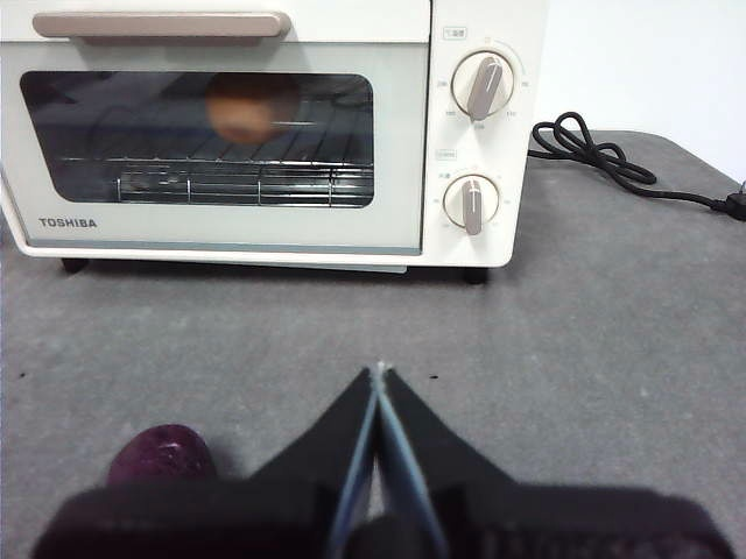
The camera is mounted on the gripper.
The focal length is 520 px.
> If the robot turned its wrist camera as little as possible so that the orange-brown potato near [247, 104] just slipped out of view, would it turn right or left?
right
> If an object at the centre and the orange-brown potato near [247, 104] were listed from right to left, would the orange-brown potato near [247, 104] be listed before or after the centre object?
after
